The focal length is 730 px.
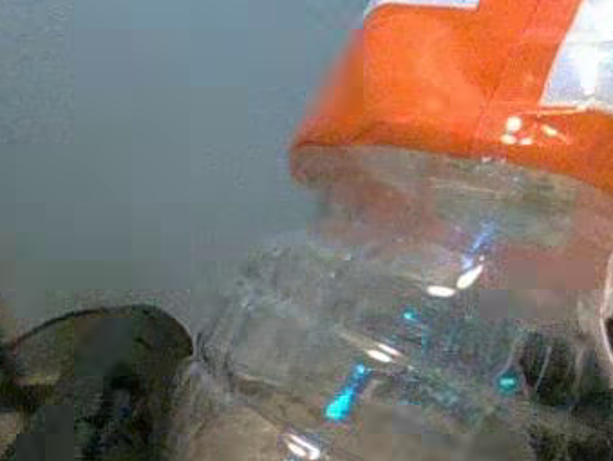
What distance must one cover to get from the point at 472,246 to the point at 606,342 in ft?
0.058

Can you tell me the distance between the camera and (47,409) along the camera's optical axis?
0.235 ft

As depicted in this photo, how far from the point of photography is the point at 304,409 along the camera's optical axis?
7.1 cm

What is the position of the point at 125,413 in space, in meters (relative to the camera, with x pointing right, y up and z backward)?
(-0.018, -0.018, -0.073)

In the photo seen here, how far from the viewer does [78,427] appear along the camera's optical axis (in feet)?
0.223

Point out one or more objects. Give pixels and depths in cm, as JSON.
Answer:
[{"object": "bottle", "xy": [451, 398], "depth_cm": 6.8}]

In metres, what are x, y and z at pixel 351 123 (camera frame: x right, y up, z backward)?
(0.005, 0.011, -0.075)

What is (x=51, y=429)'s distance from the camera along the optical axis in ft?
0.224

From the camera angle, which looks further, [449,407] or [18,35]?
[18,35]

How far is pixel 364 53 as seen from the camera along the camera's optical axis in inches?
3.02

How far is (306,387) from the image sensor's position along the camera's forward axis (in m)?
0.072

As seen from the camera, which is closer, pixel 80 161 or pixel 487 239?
pixel 487 239

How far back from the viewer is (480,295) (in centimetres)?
6.9

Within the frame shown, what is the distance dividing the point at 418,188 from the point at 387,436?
24 mm

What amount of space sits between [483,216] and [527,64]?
1.5 cm

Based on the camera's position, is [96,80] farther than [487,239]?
Yes

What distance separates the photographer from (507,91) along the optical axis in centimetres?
6.9

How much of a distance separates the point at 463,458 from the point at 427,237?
0.021 meters
